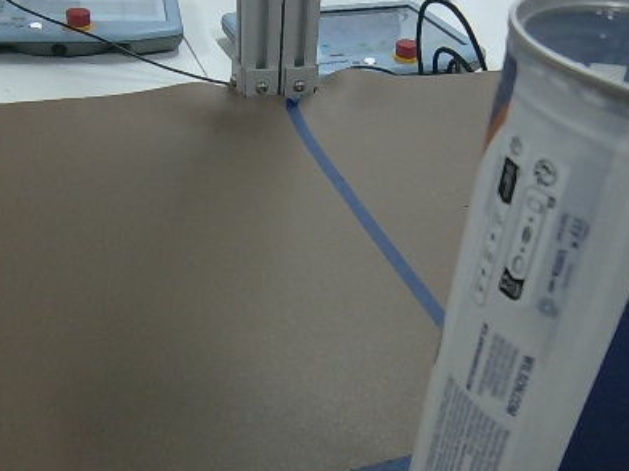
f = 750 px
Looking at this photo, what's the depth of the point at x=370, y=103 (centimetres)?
62.7 cm
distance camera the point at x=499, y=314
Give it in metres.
0.174 m
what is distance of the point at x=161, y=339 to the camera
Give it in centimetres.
37.7 cm
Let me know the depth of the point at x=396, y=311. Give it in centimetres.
40.8 cm
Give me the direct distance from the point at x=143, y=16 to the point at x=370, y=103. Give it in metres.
0.474 m
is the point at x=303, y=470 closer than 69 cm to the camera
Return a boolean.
true
